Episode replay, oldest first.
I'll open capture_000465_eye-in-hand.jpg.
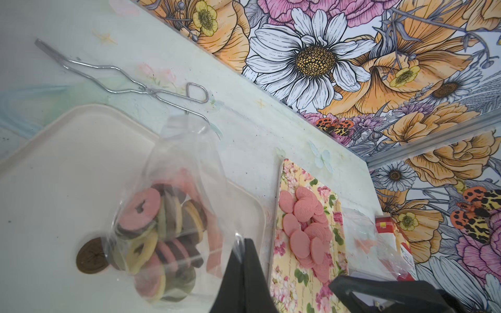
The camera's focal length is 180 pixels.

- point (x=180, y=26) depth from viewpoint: 41.1 centimeters.
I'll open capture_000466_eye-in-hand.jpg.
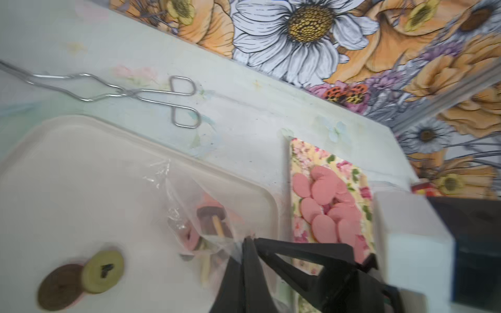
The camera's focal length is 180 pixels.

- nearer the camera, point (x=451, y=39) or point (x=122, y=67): Point (x=122, y=67).
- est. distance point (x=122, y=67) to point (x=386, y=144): 74.4 centimeters.
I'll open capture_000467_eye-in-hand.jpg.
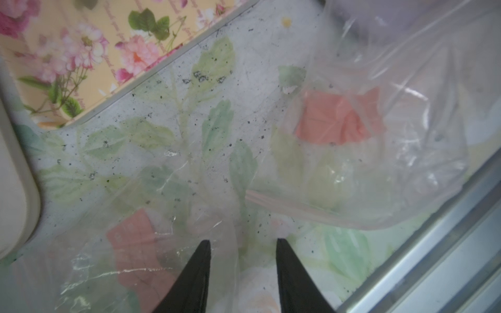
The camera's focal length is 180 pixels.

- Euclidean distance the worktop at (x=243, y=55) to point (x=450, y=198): 18.1 centimeters.
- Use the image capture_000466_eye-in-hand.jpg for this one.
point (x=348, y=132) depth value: 51.3 centimeters.
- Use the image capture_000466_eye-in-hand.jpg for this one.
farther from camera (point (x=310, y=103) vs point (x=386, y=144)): Point (x=386, y=144).
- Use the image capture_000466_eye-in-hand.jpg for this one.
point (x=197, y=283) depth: 19.0 centimeters.
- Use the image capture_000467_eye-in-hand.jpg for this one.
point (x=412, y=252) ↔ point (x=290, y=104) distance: 13.1 centimeters.
